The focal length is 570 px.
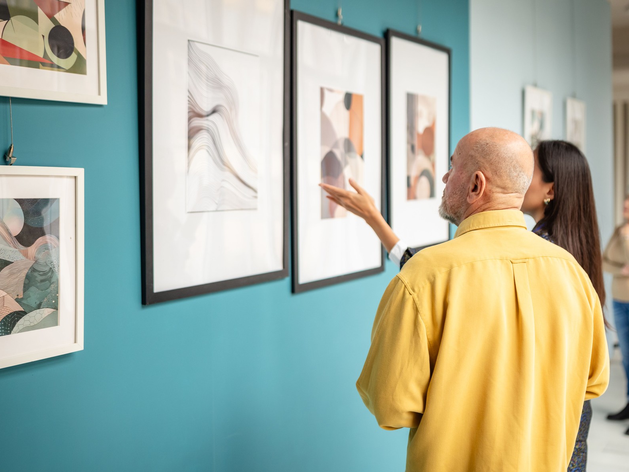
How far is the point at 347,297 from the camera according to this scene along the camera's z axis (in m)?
2.64

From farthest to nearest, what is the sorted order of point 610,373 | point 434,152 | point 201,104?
point 610,373 > point 434,152 > point 201,104

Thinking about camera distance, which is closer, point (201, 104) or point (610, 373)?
point (201, 104)

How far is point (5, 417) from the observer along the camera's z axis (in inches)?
53.0

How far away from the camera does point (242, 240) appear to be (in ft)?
6.60

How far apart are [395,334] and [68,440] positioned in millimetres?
908

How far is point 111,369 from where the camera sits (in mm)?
1599

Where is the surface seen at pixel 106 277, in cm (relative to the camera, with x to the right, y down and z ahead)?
(-58, 12, 157)

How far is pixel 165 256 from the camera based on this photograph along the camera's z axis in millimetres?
1724

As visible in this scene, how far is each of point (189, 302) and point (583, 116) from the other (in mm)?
5206

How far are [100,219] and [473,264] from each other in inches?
39.1

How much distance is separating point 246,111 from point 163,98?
38cm

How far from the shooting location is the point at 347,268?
2.60m

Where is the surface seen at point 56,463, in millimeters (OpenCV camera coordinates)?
(-673, 594, 1459)

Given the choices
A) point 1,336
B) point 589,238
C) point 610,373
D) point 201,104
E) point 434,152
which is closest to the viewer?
point 1,336

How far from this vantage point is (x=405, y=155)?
2955mm

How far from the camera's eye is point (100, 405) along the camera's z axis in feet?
5.14

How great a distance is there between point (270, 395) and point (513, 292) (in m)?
1.13

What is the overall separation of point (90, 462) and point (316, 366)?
1088 mm

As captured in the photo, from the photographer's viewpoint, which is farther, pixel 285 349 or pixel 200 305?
pixel 285 349

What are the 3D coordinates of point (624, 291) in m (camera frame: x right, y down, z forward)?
(2.51, 0.45, 4.67)

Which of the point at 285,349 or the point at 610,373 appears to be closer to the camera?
the point at 285,349

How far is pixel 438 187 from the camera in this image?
128 inches
